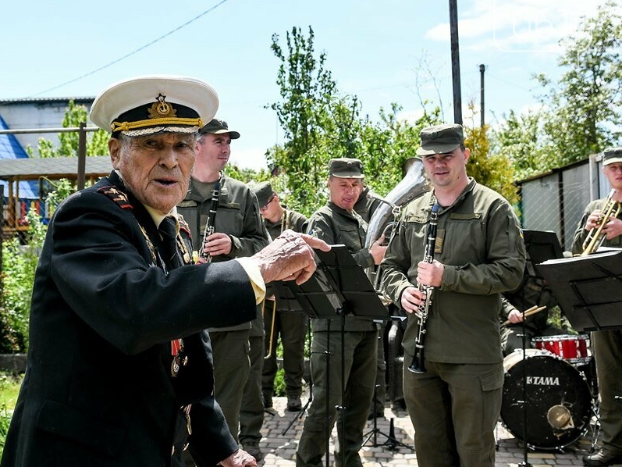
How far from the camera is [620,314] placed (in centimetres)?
362

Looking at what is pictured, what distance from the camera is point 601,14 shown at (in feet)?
83.9

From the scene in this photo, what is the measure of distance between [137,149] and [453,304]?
253 centimetres

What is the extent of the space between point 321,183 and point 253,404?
567 centimetres

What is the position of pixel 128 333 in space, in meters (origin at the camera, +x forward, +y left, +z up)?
(1.69, 0.46, -0.25)

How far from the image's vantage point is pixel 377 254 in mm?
5590

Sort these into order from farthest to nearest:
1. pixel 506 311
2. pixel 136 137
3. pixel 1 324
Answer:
1. pixel 1 324
2. pixel 506 311
3. pixel 136 137

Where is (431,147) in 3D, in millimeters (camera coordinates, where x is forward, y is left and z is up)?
(4277, -782, 561)

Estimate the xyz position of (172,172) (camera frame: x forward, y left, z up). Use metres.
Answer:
(2.15, 0.45, 0.20)

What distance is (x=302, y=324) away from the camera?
8.17m

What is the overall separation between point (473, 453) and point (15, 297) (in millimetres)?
7453

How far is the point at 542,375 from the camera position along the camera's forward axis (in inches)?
239

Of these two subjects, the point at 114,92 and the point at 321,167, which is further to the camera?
the point at 321,167

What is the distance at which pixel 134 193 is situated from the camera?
215cm

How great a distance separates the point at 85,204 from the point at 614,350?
5.36 m

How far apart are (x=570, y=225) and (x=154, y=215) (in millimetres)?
9801

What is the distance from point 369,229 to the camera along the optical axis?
583 cm

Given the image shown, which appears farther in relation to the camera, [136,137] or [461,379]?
[461,379]

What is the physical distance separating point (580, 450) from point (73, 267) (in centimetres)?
592

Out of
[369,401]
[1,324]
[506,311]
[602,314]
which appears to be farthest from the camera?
[1,324]

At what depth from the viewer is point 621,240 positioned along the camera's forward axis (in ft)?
19.6

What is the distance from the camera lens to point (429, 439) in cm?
418

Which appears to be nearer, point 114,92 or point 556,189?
point 114,92
